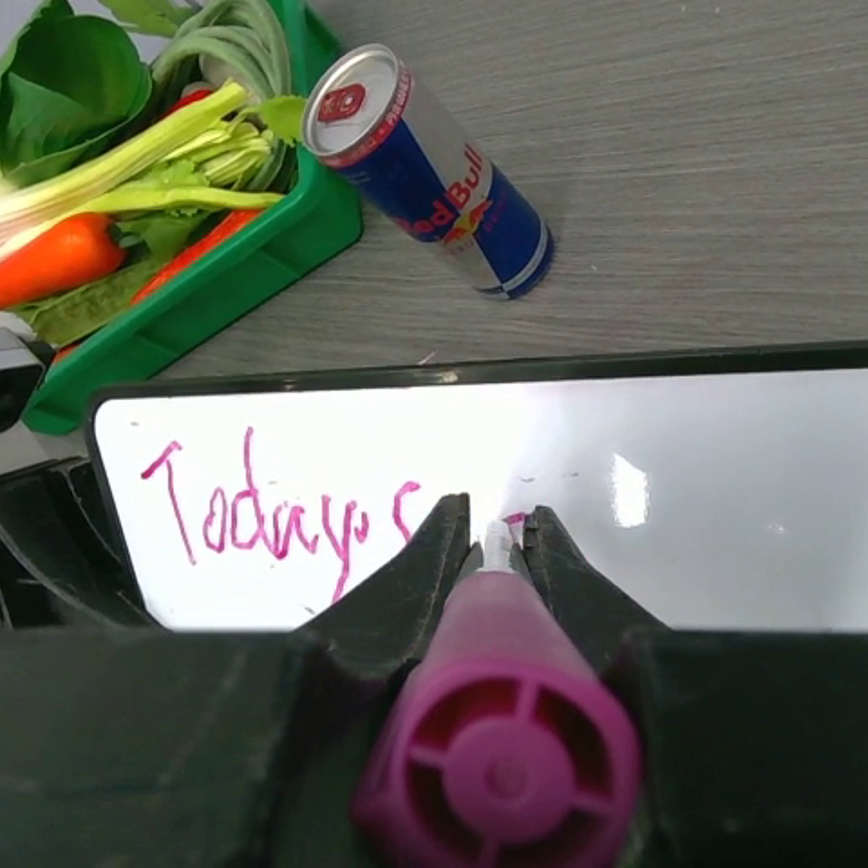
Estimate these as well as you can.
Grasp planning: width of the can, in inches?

1.9in

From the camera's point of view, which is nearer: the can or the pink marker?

The pink marker

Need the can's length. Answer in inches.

5.4in

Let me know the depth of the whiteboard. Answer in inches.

6.5in

